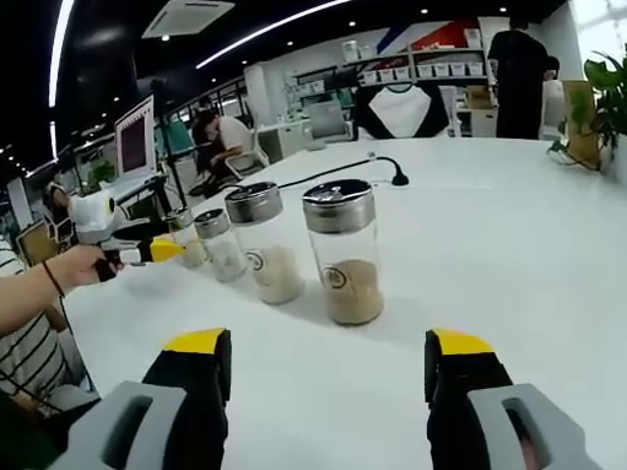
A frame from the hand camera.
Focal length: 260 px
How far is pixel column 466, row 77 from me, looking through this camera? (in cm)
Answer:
329.2 centimetres
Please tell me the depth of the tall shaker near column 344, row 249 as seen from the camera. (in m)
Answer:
0.186 metres
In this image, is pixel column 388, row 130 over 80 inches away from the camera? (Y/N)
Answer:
N
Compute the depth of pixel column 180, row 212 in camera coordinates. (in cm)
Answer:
35.1 centimetres
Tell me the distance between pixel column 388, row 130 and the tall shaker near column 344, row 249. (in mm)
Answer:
1139 millimetres
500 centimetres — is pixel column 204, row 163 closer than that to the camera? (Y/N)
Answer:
Y
